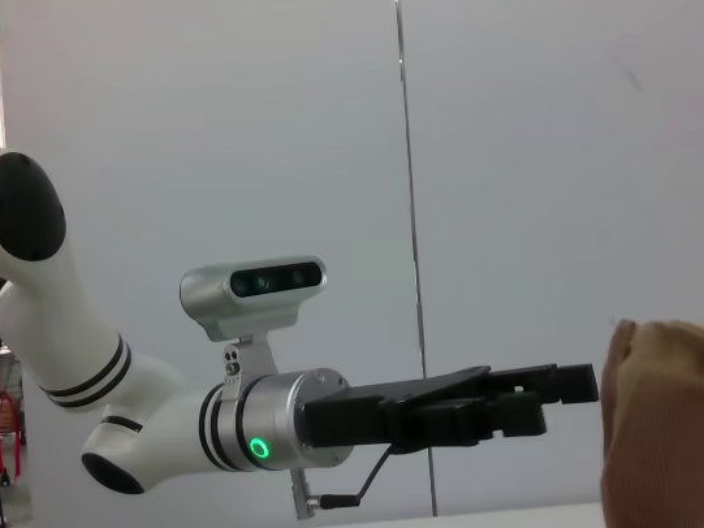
1. Work out how far pixel (228, 206) is from the camera's viewpoint.
approximately 0.786 m
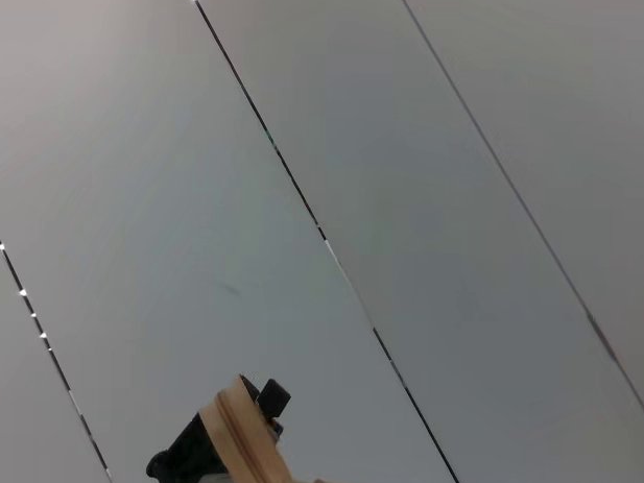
2. Work out how far pixel (506, 358) is from the camera's viewpoint.
approximately 0.865 m
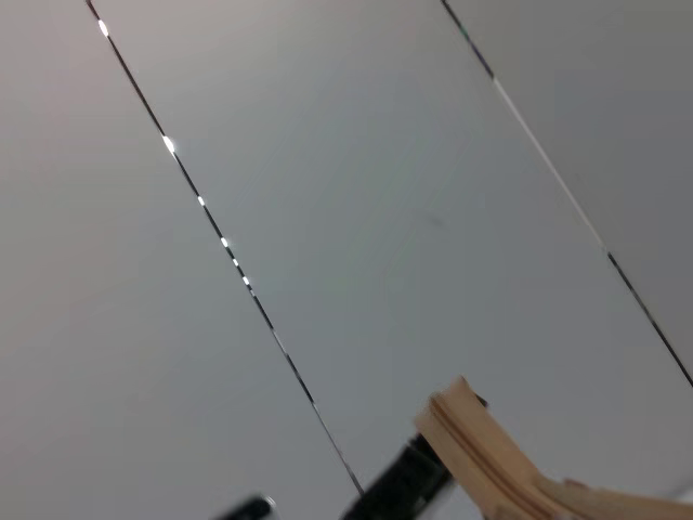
3. Work out how far pixel (639, 244) is from the camera's viewpoint.
approximately 0.777 m
